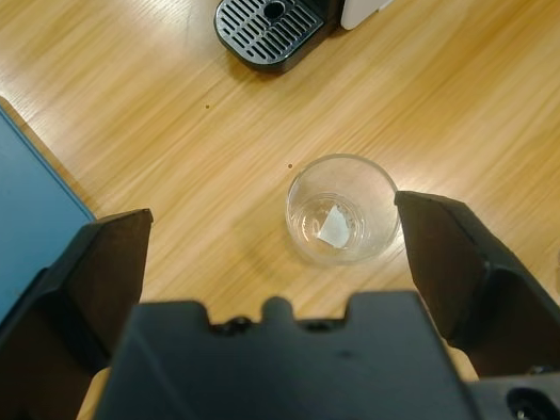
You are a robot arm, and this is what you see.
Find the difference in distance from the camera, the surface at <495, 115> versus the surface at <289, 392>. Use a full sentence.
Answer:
Compared with the surface at <289, 392>, the surface at <495, 115> is farther from the lens by 0.260 meters.
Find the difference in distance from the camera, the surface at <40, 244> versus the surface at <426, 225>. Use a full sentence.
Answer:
Compared with the surface at <426, 225>, the surface at <40, 244> is farther from the lens by 0.182 meters.
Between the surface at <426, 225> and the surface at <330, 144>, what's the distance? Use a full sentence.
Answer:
The surface at <426, 225> and the surface at <330, 144> are 0.208 meters apart.
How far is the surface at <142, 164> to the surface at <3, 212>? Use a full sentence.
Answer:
The segment joining the surface at <142, 164> and the surface at <3, 212> has a length of 0.137 meters.
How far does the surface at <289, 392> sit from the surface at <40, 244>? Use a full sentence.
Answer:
Measured point to point, the surface at <40, 244> and the surface at <289, 392> are 0.328 meters apart.
